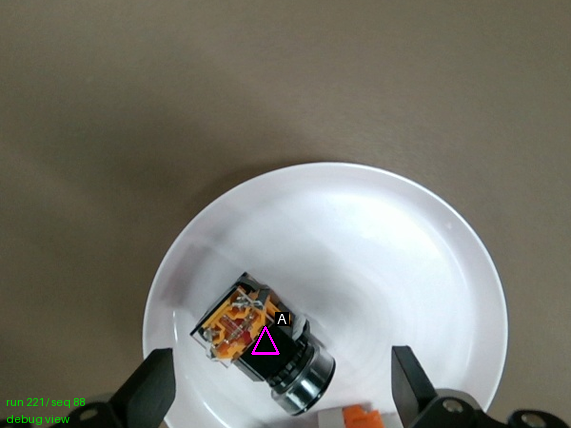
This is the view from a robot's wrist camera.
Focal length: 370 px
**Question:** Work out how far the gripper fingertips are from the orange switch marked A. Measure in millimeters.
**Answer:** 12

